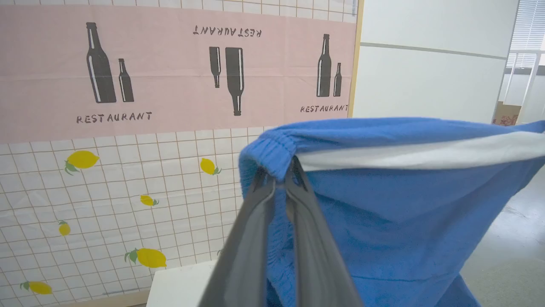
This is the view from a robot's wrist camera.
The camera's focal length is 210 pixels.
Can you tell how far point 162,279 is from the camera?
Close to 65.1 centimeters.
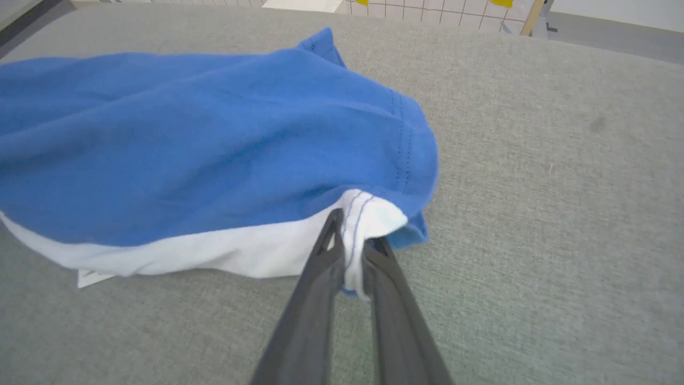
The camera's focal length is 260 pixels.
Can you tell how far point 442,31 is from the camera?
Close to 23.3 centimeters.
